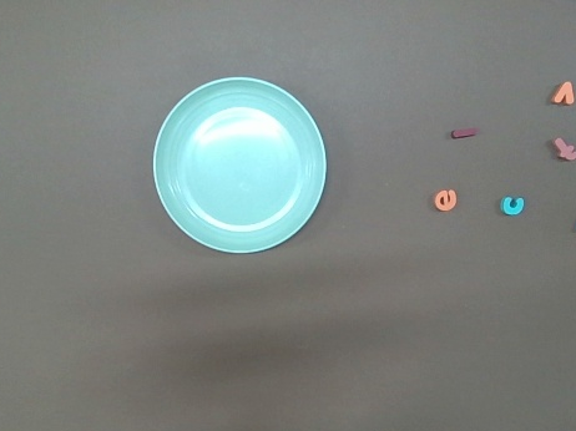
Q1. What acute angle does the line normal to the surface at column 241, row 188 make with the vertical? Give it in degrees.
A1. 1 degree

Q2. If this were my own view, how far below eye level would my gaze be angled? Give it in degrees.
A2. 83 degrees

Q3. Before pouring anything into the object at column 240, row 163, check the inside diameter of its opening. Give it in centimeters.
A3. 18.5 cm

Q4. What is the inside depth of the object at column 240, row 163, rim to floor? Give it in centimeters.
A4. 1.9 cm

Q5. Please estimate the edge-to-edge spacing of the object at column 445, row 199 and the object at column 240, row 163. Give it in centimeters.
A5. 13.7 cm

